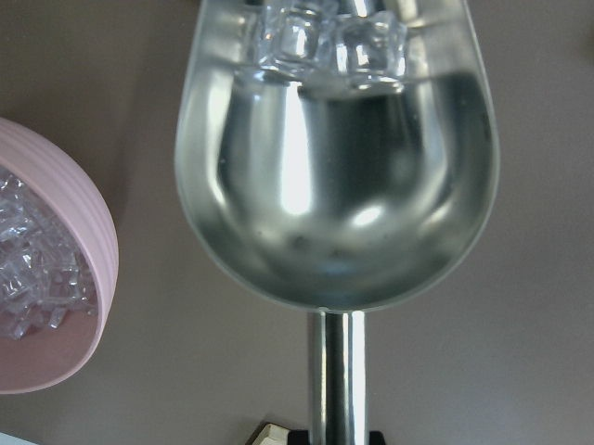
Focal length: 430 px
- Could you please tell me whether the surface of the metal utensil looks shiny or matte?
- Shiny, with bright reflections
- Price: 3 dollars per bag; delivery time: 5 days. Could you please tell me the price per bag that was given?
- 3 dollars
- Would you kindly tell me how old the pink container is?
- I can't tell the pink container's age from the photo.
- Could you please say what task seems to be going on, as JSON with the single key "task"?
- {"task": "scooping clear pieces with a metal utensil"}
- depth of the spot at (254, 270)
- 15.1 cm
